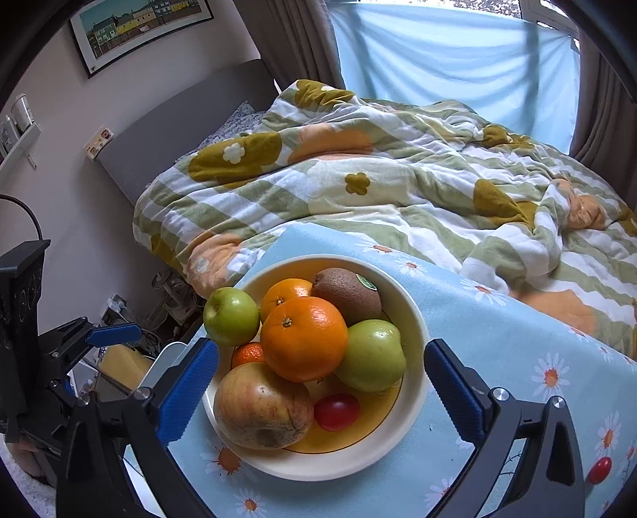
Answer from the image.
Quick one: in the image, is the apple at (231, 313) right of the red tomato at (337, 411) or left of it?
=> left
Measured from the orange at (303, 333), is the red tomato at (337, 411) up or down in the camera frame?
=> down
Would the robot find the orange at (303, 333) narrow enough for its fingers, which open to 0.03 m? (Y/N)
=> N
What camera-frame translation would place the orange at (303, 333) exactly where the apple at (231, 313) is (left/right, up/down, forward/back)? Measure in meters.
=> 0.062 m to the left; 0.002 m up; 0.047 m forward
